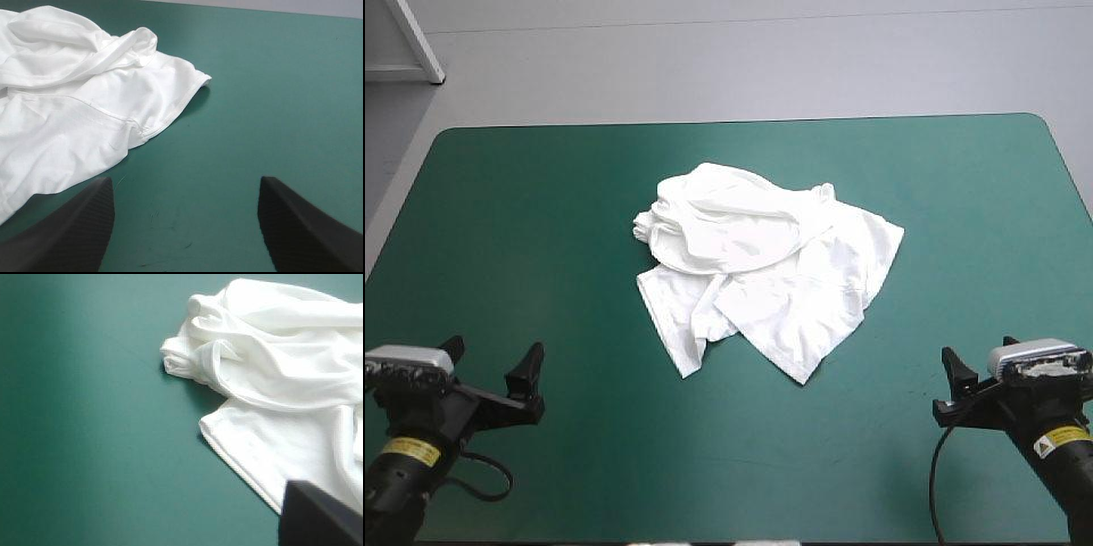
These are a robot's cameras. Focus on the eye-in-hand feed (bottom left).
Query: how far to the T-shirt @ (x=310, y=381) from the fingertips
Report lengths in inches. Just the number.
Result: 13.3
